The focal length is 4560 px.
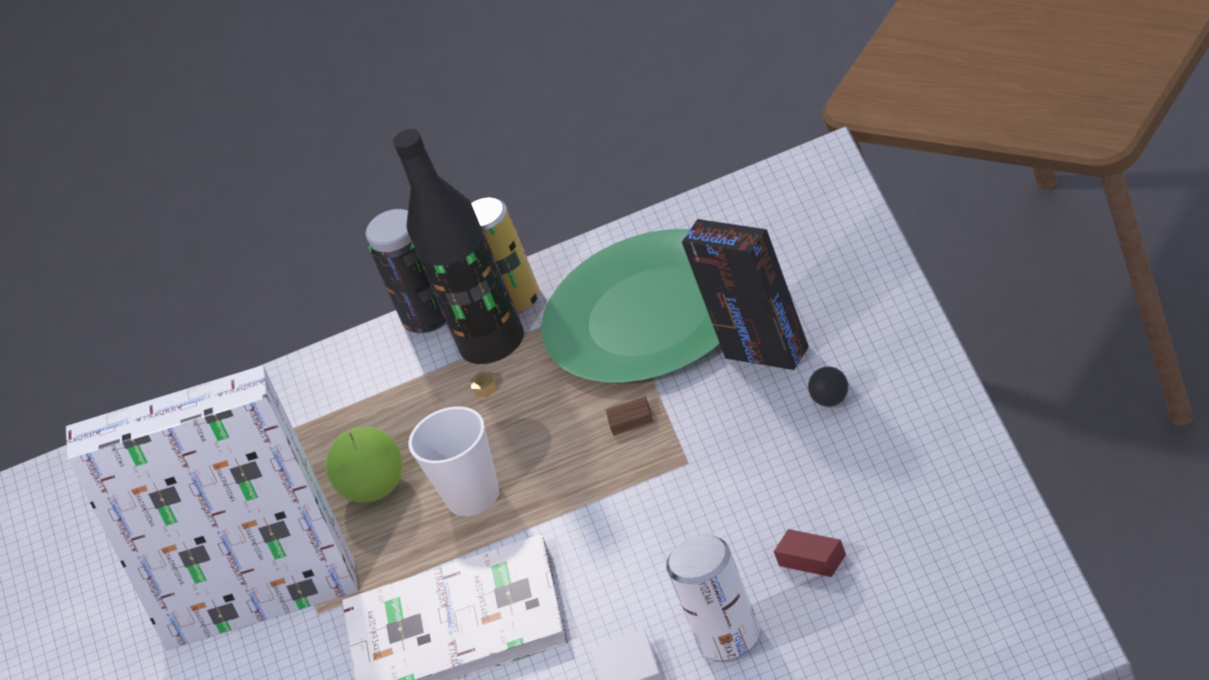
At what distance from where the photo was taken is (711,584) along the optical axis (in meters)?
4.51

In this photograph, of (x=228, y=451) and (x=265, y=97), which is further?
(x=265, y=97)

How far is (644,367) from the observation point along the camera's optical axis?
4926 mm

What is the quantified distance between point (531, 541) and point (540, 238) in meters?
1.76

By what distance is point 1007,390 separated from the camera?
5.98 m

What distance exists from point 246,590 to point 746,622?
56.8 centimetres

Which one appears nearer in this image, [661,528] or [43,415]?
[661,528]

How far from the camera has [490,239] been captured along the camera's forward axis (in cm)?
499.6

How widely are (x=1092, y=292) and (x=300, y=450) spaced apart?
5.450ft

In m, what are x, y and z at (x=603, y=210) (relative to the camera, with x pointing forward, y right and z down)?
(6.495, -0.002, -0.185)

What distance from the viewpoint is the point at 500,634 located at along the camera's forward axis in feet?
15.34

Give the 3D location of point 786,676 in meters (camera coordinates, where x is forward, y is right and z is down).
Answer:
(4.542, 0.181, 0.335)

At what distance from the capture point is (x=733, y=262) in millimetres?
4786

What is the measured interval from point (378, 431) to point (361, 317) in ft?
5.22

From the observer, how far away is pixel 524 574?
4.73 metres

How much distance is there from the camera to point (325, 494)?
4.94 m
